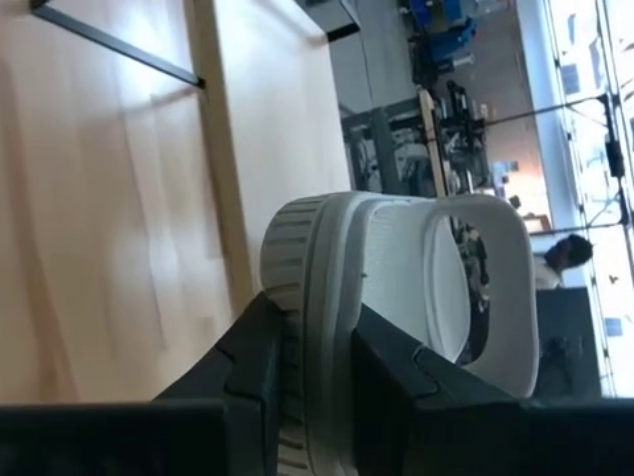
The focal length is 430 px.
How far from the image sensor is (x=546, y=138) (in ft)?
13.417

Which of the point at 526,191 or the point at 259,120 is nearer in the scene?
the point at 259,120

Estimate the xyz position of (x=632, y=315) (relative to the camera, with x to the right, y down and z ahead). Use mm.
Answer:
(2733, 674, 4011)

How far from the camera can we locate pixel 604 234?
4.025 m

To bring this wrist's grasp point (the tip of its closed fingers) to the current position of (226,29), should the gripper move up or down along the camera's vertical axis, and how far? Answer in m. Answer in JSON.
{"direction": "up", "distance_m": 0.135}

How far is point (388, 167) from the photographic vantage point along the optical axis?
310.0cm

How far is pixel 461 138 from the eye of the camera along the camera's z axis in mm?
3359

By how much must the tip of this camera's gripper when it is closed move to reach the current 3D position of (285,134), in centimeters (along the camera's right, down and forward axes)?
(-2.1, -8.8, 17.9)

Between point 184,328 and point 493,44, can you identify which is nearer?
point 184,328

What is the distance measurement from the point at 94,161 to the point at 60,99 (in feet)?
0.162

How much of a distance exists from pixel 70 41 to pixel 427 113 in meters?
2.884

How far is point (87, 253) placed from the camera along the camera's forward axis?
29.9 cm

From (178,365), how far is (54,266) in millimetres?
147

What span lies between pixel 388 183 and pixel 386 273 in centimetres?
299.8

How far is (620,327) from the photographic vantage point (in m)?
4.063

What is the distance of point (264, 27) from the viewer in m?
0.282

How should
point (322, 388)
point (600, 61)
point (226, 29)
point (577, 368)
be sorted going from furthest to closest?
point (600, 61), point (577, 368), point (226, 29), point (322, 388)

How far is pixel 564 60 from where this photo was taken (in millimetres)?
4149

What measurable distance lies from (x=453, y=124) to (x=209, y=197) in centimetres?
307.7

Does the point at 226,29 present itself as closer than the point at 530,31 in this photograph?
Yes

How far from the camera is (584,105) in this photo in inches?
155.28

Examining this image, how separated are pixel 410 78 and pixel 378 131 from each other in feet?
7.608

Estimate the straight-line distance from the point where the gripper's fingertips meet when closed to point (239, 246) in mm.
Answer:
123

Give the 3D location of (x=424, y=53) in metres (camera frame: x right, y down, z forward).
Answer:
(1.156, -2.002, 4.775)

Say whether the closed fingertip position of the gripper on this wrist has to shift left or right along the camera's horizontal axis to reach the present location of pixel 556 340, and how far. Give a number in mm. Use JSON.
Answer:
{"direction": "right", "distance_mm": 1498}

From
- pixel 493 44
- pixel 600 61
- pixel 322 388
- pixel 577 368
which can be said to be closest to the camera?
pixel 322 388

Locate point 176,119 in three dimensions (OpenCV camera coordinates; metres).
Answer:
(-0.141, -0.118, 0.417)
